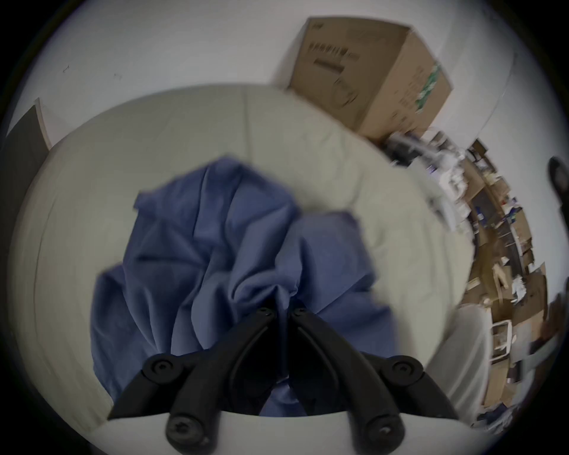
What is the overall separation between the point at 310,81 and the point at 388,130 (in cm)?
40.1

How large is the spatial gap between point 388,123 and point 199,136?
0.656 meters

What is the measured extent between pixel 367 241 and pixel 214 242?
21.0 cm

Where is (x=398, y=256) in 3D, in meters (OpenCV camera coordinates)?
(0.190, 0.048, 0.239)

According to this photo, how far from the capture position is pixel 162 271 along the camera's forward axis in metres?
0.141

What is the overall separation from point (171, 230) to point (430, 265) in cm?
44.6

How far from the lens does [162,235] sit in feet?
0.524

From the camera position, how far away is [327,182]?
0.934 feet

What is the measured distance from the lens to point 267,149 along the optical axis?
29.6 centimetres

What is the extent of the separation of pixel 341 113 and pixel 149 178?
618 millimetres

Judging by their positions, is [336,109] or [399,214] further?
[336,109]

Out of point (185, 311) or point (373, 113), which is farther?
point (373, 113)

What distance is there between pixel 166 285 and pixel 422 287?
37.6cm

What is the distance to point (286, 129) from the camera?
1.197ft

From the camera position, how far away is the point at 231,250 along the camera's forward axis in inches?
6.55

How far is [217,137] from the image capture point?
0.941 feet

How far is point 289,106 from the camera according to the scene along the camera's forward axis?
48.6 centimetres

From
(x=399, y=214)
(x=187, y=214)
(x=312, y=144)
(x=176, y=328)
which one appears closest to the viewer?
(x=176, y=328)

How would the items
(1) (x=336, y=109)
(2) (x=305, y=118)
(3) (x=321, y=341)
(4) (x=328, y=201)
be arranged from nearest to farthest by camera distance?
1. (3) (x=321, y=341)
2. (4) (x=328, y=201)
3. (2) (x=305, y=118)
4. (1) (x=336, y=109)

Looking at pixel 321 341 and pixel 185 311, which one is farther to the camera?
pixel 185 311

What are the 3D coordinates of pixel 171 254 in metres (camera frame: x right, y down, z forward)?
(-0.124, 0.029, 0.156)

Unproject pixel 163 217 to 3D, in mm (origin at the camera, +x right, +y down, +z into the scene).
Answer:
(-143, -12, 166)

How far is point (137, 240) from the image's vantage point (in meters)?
0.150
